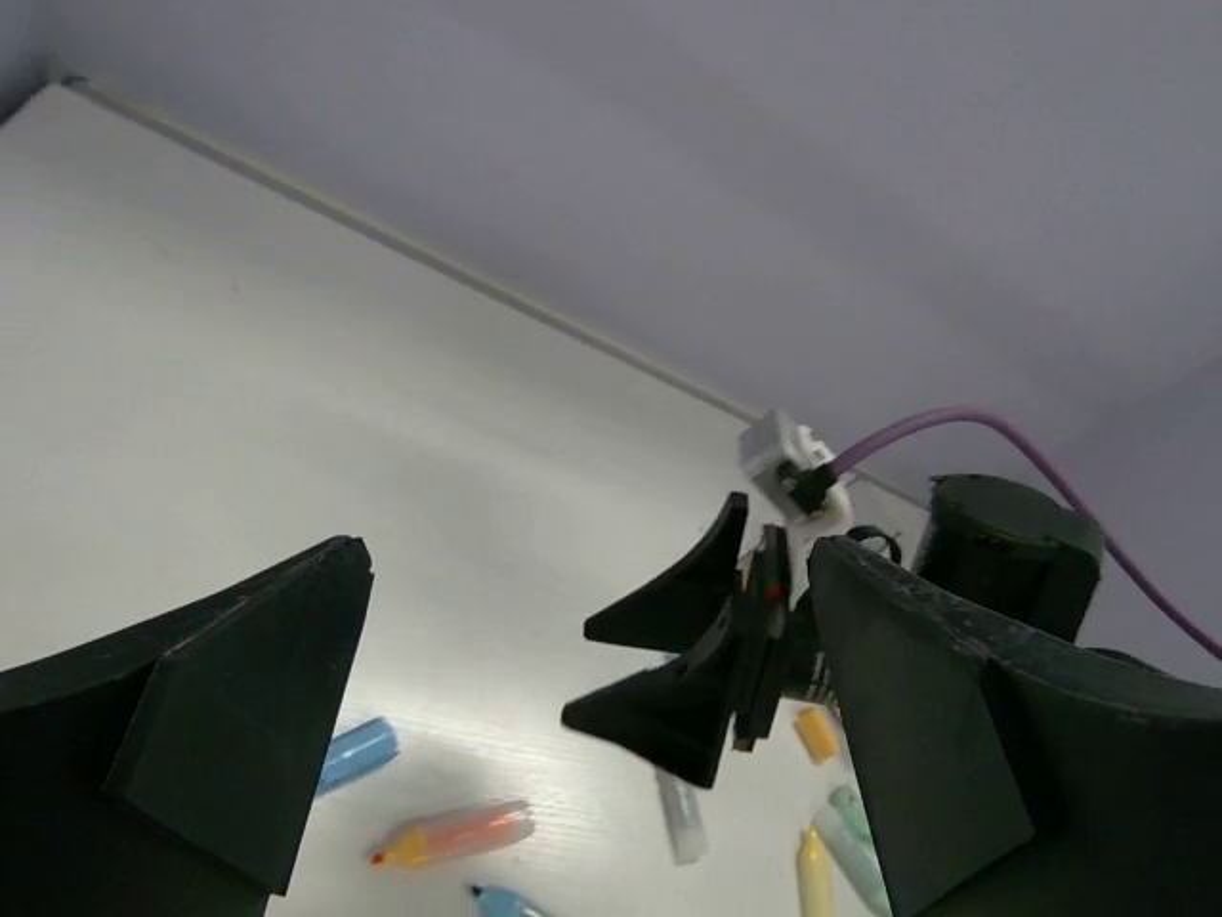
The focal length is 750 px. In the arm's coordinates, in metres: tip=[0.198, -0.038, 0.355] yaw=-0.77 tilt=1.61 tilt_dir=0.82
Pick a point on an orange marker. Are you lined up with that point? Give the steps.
Orange marker: at (464, 831)
Going straight down, the gripper lands at: (224, 893)
Offset right in the picture ≈ 0.121 m
Offset up in the picture ≈ 0.045 m
Picture right, in the arm's axes = (cos(yaw), sin(yaw)) = (cos(-0.77), sin(-0.77)) = (0.718, -0.696)
Picture up, in the arm's axes = (-sin(yaw), cos(yaw)) = (0.696, 0.718)
Move = offset right × picture right + offset up × picture up = 0.121 × (0.718, -0.696) + 0.045 × (0.696, 0.718) = (0.118, -0.052) m
New position = tip + move = (0.198, -0.038) + (0.118, -0.052) = (0.316, -0.090) m
Length of the move = √(0.118² + (-0.052)²) = 0.129 m
Lined up (within 0.02 m)? 0.129 ≥ 0.02, so no
